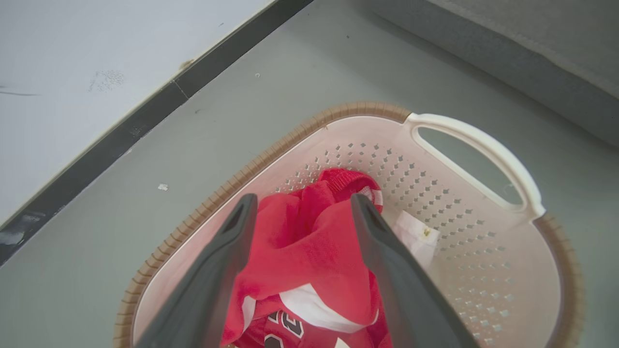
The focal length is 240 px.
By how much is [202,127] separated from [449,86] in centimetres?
43.3

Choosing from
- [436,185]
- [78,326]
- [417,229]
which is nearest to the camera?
[436,185]

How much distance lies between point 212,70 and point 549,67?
0.500 metres

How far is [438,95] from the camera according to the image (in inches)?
15.47

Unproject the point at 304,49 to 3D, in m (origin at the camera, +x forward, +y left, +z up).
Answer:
(0.463, 0.012, 0.269)

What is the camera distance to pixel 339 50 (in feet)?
1.487

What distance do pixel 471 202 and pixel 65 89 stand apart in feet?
1.632

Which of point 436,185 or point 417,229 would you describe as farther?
point 417,229

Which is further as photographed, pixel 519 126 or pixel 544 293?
pixel 519 126

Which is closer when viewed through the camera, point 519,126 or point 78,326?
point 78,326

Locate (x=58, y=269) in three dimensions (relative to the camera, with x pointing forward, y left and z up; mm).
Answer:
(334, 385, -132)

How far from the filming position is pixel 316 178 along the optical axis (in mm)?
268

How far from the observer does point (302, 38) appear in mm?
474

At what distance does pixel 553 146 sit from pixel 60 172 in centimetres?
76.5

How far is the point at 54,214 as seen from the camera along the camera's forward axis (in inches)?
14.64

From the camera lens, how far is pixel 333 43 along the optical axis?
1.512ft

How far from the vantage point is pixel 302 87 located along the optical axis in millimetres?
428

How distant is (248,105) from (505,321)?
43.6 centimetres

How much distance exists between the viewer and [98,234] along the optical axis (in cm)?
35.1

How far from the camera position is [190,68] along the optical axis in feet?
1.359

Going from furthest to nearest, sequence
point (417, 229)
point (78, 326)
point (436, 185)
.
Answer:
point (78, 326)
point (417, 229)
point (436, 185)

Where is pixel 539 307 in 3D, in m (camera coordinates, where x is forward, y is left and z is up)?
(0.144, -0.148, -0.080)

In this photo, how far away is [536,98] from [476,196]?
0.217 m
